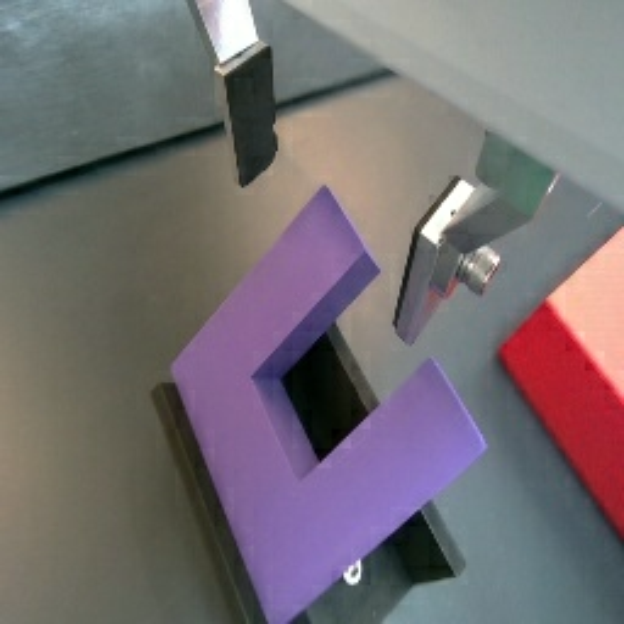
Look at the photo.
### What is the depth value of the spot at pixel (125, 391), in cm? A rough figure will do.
It's about 21 centimeters away.

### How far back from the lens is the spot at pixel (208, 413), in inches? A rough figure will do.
Depth: 7 inches.

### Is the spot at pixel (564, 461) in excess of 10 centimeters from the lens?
Yep

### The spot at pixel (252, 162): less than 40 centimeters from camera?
Yep

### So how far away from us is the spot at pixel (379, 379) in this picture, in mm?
Somewhere near 237 millimeters.

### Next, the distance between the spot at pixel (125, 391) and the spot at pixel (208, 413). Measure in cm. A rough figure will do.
It's about 6 centimeters.

